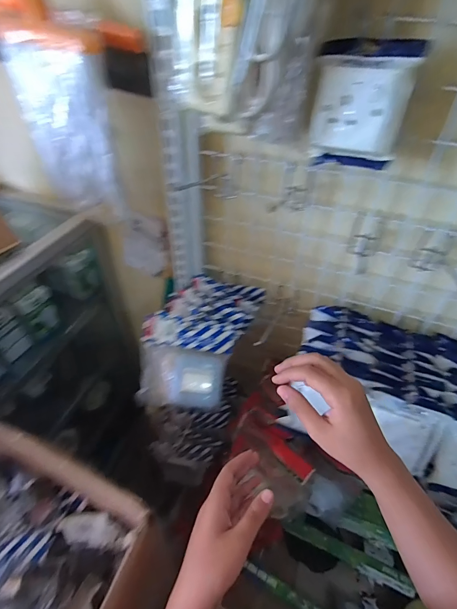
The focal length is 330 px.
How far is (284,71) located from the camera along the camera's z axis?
0.358 m

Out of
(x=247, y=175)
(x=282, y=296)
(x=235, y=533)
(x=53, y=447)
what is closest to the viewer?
(x=235, y=533)

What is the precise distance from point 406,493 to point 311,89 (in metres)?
0.449

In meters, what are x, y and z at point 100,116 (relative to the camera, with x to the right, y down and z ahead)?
(-0.184, -0.269, 0.478)

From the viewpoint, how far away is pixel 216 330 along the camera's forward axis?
575 millimetres

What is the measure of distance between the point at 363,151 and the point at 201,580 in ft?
1.590

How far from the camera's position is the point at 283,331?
2.763ft

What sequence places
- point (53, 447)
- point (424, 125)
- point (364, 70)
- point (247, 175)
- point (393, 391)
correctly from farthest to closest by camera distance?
point (53, 447)
point (247, 175)
point (393, 391)
point (424, 125)
point (364, 70)

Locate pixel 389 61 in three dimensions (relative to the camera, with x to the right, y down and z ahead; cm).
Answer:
(18.0, -27.1, 36.9)

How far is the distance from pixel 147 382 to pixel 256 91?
420 mm

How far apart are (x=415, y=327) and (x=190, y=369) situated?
44.4 centimetres

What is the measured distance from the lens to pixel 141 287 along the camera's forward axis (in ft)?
3.178

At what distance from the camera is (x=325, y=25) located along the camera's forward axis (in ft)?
1.205

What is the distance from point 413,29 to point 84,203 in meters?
0.536

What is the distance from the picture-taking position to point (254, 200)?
57.5 centimetres

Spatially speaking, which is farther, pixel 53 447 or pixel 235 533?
pixel 53 447

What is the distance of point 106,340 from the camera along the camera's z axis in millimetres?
1118

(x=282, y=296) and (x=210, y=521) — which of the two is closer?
(x=210, y=521)

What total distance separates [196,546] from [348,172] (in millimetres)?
534

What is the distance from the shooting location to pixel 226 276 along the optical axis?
72.4cm

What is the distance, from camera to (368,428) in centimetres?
29.4

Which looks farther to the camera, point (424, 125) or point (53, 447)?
point (53, 447)

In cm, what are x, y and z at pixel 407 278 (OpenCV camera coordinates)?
(31.4, -4.5, 57.3)
